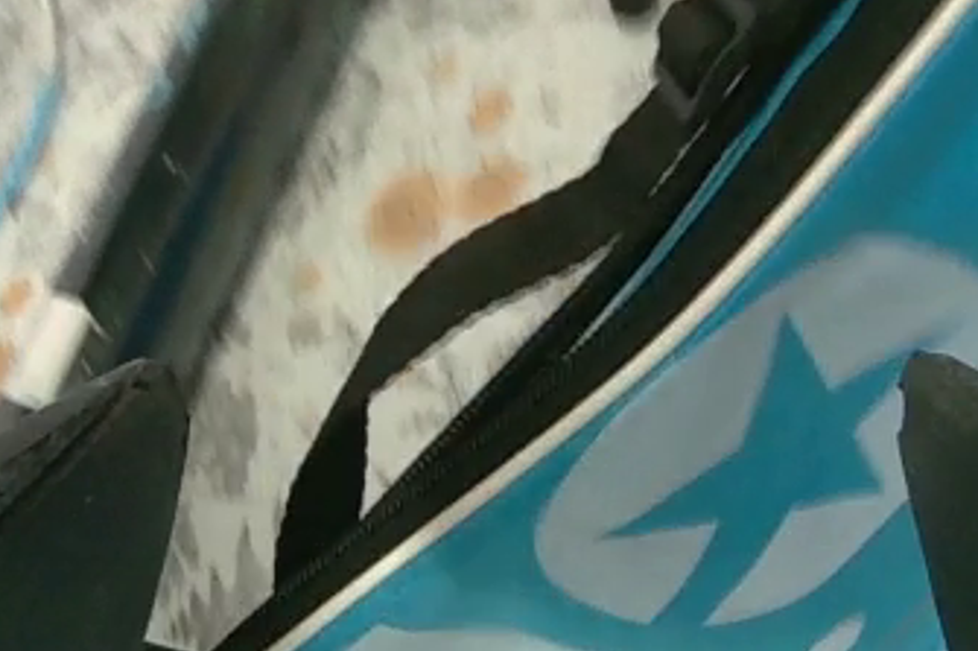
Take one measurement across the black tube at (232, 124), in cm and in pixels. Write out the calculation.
Real size ≈ 6.2 cm
Opposite edges: (171, 96), (298, 155)
Size in the image = √((298 - 171)² + (155 - 96)²) = 140 px
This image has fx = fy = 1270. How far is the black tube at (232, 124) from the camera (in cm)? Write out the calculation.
Distance = focal length · real size / size in the image = 1270 · 6.2 / 140 = 56.2 cm
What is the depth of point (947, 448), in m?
0.132
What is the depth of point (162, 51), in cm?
65.4
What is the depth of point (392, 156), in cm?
54.1
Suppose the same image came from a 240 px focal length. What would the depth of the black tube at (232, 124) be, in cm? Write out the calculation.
Distance = focal length · real size / size in the image = 240 · 6.2 / 140 = 10.6 cm
